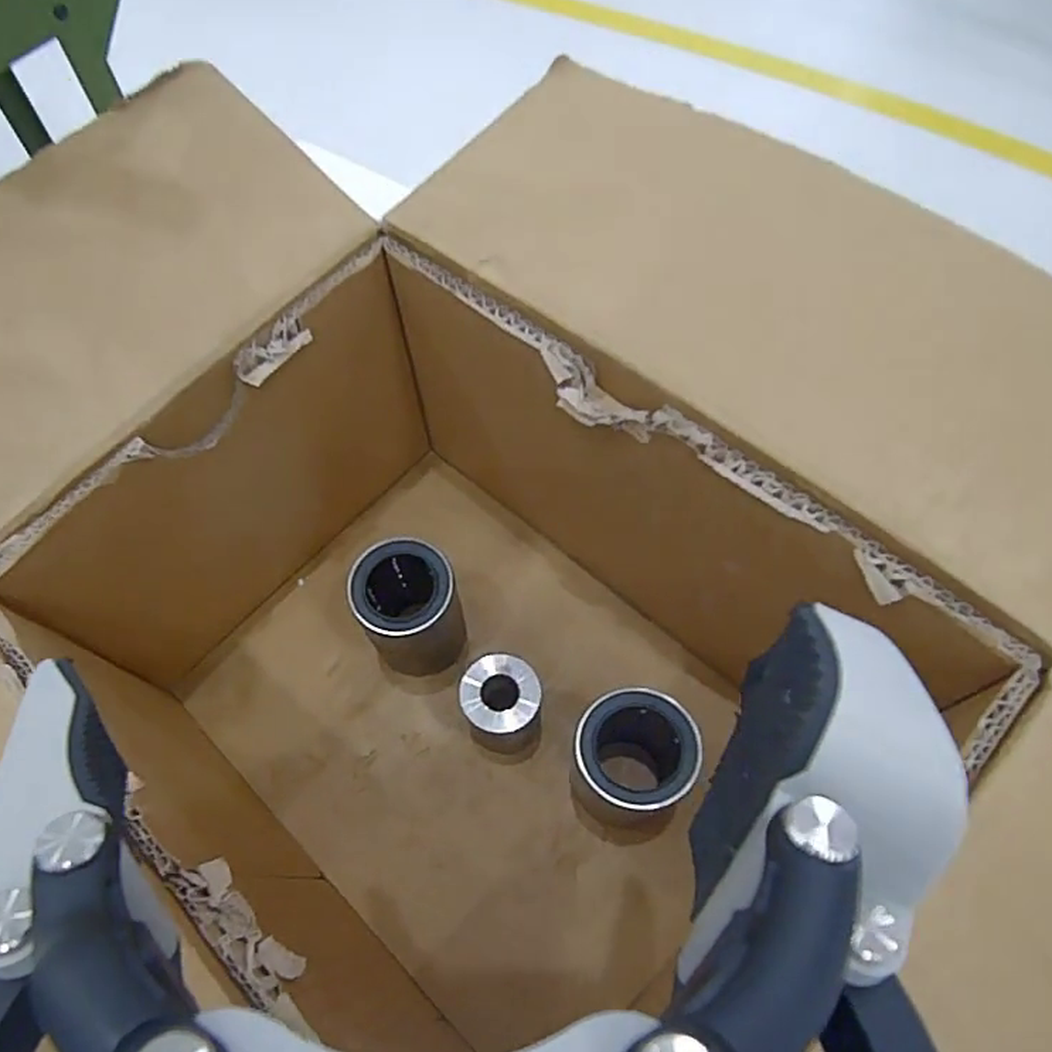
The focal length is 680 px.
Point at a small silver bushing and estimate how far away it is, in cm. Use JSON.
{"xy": [399, 586], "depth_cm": 34.2}
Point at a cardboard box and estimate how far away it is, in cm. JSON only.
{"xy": [677, 384], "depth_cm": 23.3}
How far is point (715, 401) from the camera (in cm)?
22.8
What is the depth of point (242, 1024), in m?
0.062
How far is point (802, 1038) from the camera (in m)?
0.063
